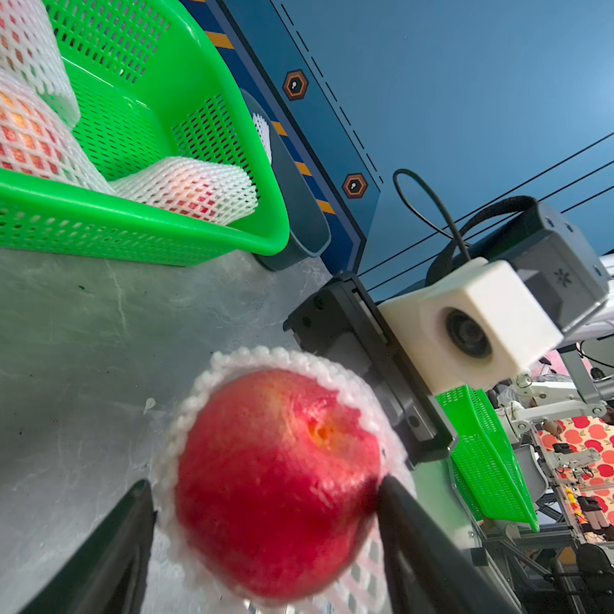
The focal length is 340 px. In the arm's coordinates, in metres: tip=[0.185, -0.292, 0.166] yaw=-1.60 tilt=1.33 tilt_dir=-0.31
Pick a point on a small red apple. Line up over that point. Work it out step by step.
Small red apple: at (276, 478)
Where the gripper would land: (268, 495)
Offset right in the picture ≈ -0.013 m (measured in the arm's xy plane; from this camera angle, the point appears right of the landing spot)
Offset up in the picture ≈ -0.001 m
Picture right, in the arm's axes = (cos(yaw), sin(yaw)) = (cos(-1.60), sin(-1.60)) = (-0.029, -1.000)
Picture up, in the arm's axes = (-sin(yaw), cos(yaw)) = (1.000, -0.029)
Move = offset right × picture right + offset up × picture up = -0.013 × (-0.029, -1.000) + (-0.001) × (1.000, -0.029) = (-0.001, 0.013) m
New position = tip + move = (0.185, -0.292) + (-0.001, 0.013) = (0.184, -0.279) m
Length of the move = √((-0.001)² + 0.013²) = 0.013 m
Already lined up (within 0.02 m)? 0.013 < 0.02, so yes
